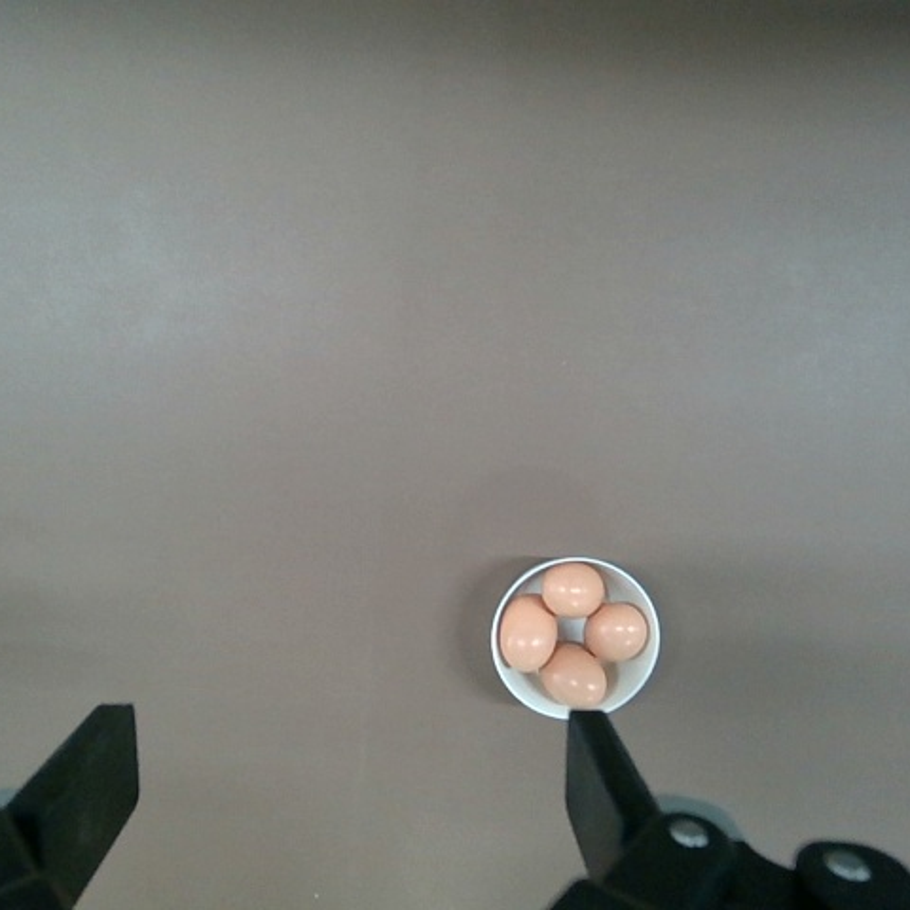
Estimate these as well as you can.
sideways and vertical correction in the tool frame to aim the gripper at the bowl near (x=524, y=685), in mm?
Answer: 99 right, 147 down
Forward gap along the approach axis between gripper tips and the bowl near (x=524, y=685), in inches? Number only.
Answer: 13.8
